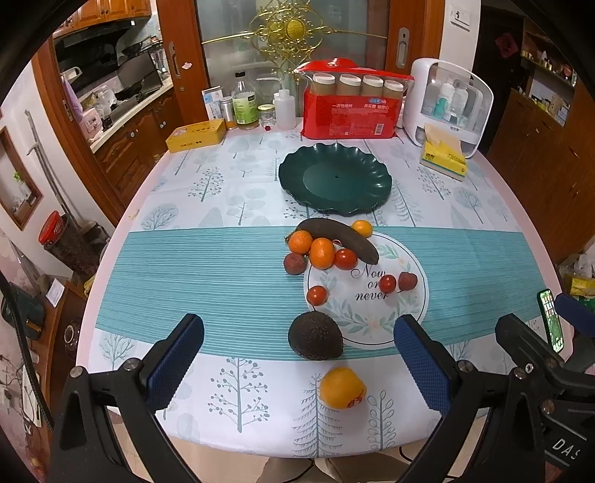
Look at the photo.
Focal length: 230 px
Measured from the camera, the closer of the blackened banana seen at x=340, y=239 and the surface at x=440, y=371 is the surface at x=440, y=371.
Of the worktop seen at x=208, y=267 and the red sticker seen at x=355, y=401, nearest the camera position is the red sticker.
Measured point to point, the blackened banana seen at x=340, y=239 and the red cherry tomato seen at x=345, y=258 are 3.7 centimetres apart.
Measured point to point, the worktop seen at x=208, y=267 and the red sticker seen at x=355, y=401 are 29.8 centimetres apart.
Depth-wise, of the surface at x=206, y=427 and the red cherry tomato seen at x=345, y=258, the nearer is the surface at x=206, y=427.
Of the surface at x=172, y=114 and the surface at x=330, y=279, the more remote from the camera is the surface at x=172, y=114.
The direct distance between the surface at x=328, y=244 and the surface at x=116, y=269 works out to 42.1 centimetres.
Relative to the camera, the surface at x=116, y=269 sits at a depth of 36.6 centimetres.
